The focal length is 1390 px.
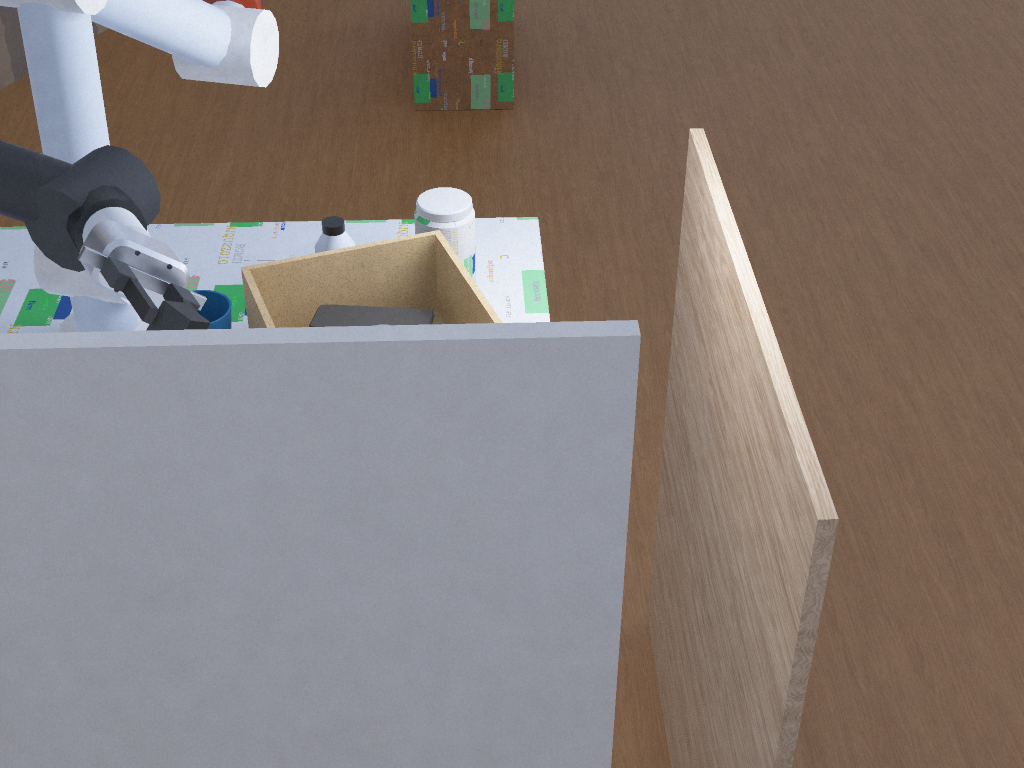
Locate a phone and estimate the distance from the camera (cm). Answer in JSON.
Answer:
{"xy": [369, 316], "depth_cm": 173.2}

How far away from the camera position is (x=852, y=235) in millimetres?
3774

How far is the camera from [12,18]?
4492 mm

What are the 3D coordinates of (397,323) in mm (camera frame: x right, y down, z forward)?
(-141, -75, 1715)

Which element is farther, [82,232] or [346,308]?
[346,308]

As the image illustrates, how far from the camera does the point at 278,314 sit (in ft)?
5.82

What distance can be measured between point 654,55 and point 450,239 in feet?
10.30

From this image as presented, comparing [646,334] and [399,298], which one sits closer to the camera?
[399,298]

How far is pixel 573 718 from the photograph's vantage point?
1.24 m

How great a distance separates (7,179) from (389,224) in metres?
0.76

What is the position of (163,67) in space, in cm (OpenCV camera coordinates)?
(-116.9, -106.1, 466.6)

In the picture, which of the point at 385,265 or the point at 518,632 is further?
the point at 385,265

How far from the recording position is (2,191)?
4.477 feet

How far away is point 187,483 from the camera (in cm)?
106.0

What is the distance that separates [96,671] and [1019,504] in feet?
7.25

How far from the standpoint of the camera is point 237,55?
1.76 meters

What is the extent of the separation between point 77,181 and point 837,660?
170.0cm

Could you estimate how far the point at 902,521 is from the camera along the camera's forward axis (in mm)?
2839
